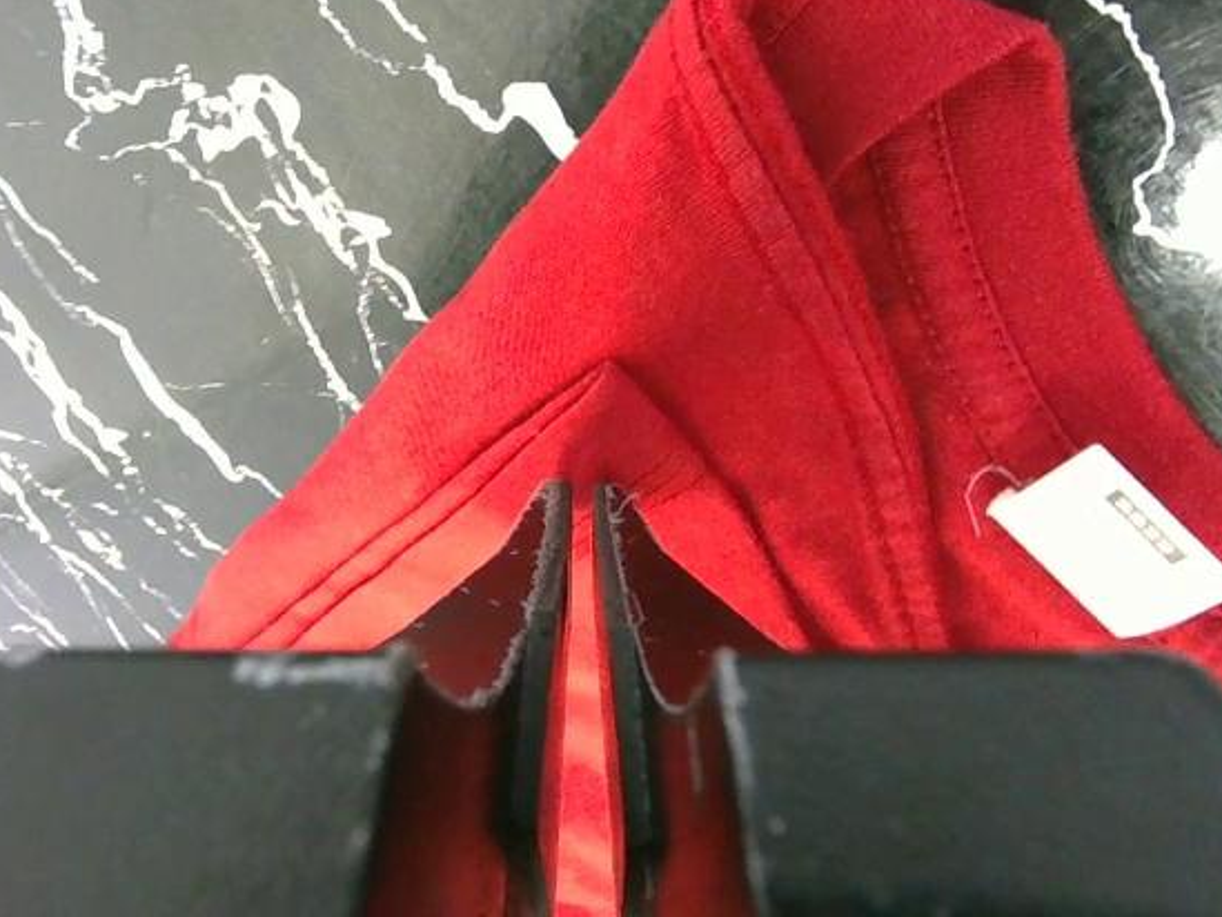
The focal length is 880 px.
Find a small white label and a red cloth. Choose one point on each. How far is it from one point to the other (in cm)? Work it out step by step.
Small white label: at (1087, 521), depth ~ 12.0 cm
Red cloth: at (806, 292), depth ~ 11.8 cm
Offset in the image plane ~ 5.1 cm
Depth offset = 12.0 - 11.8 = 0.2 cm
Straight-line distance = sqrt(offset in the image plane**2 + depth offset**2) = sqrt(5.1**2 + 0.2**2) = 5.1 cm
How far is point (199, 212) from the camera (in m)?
0.20
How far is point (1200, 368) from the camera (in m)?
0.12
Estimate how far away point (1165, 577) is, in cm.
11.7
